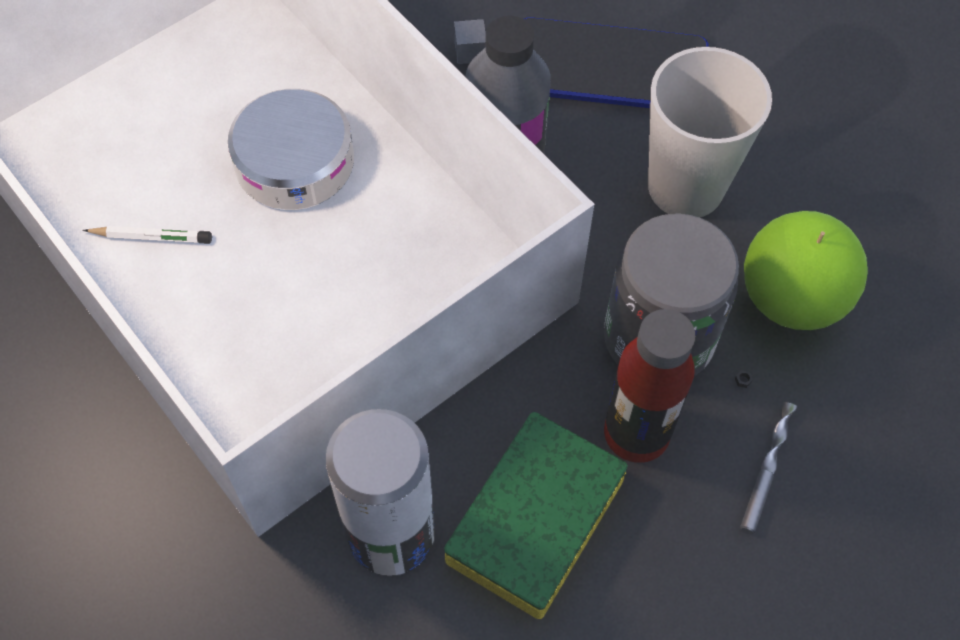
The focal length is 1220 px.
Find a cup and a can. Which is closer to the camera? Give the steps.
Cup: at (704, 109), depth ≈ 83.7 cm
Can: at (383, 490), depth ≈ 62.0 cm
Comparison: 62.0 < 83.7
Answer: can
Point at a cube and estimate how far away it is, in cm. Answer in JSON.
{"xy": [469, 39], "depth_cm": 90.3}
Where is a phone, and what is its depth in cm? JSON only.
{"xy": [605, 59], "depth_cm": 91.3}
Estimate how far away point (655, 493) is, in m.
0.76
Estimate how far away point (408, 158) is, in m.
0.88
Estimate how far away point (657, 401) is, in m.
0.69
